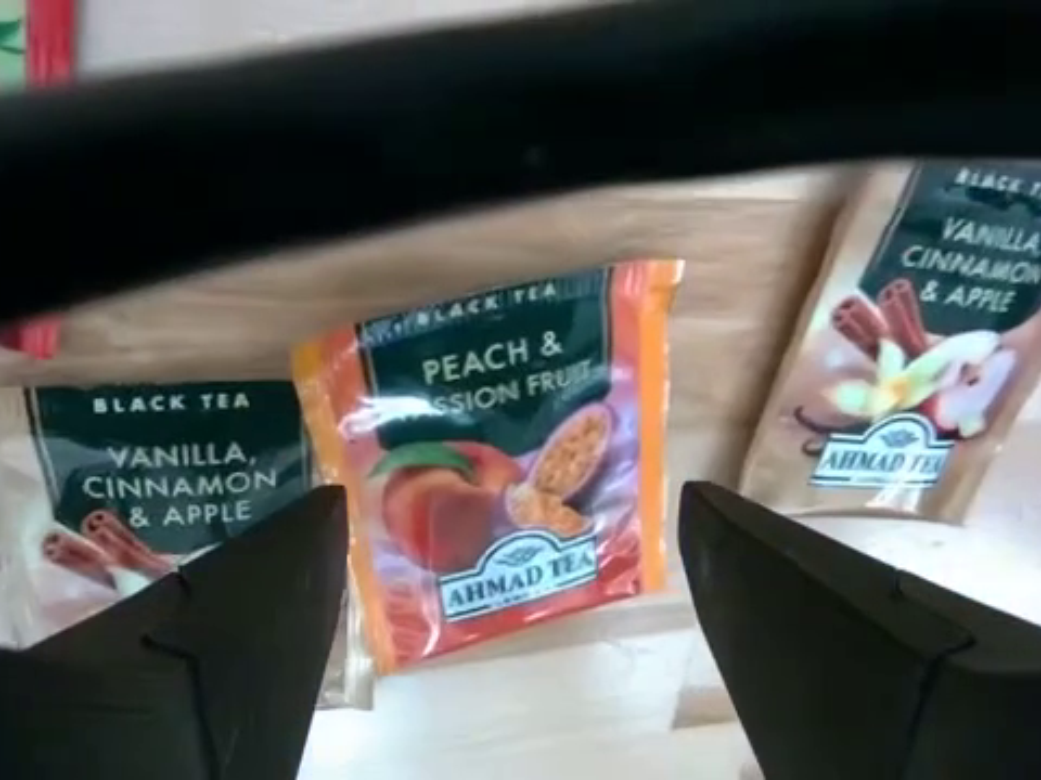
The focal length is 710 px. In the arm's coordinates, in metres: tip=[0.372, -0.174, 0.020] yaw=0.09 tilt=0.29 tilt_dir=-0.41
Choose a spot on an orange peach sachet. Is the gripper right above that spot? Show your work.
Orange peach sachet: pixel (504, 488)
Going straight down, the gripper lands at: (481, 447)
Offset right in the picture ~ 0.004 m
Offset up in the picture ~ -0.010 m
Picture right, in the arm's axes = (cos(yaw), sin(yaw)) = (cos(0.09), sin(0.09)) = (0.996, 0.090)
Picture up, in the arm's axes = (-sin(yaw), cos(yaw)) = (-0.090, 0.996)
Move = offset right * picture right + offset up * picture up = 0.004 * (0.996, 0.090) + (-0.010) * (-0.090, 0.996) = (0.005, -0.010) m
Target = tip + move = (0.372, -0.174) + (0.005, -0.010) = (0.377, -0.184) m
Distance to move = sqrt(0.005**2 + (-0.010)**2) = 0.011 m
Lined up (within 0.02 m)? 0.011 < 0.02, so yes
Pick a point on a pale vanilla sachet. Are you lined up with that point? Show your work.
Pale vanilla sachet: pixel (148, 499)
Going straight down, the gripper lands at: (481, 447)
Offset right in the picture ~ -0.059 m
Offset up in the picture ~ -0.005 m
Picture right, in the arm's axes = (cos(yaw), sin(yaw)) = (cos(0.09), sin(0.09)) = (0.996, 0.090)
Picture up, in the arm's axes = (-sin(yaw), cos(yaw)) = (-0.090, 0.996)
Move = offset right * picture right + offset up * picture up = -0.059 * (0.996, 0.090) + (-0.005) * (-0.090, 0.996) = (-0.058, -0.010) m
Target = tip + move = (0.372, -0.174) + (-0.058, -0.010) = (0.314, -0.184) m
Distance to move = sqrt((-0.058)**2 + (-0.010)**2) = 0.059 m
Lined up (within 0.02 m)? 0.059 >= 0.02, so no
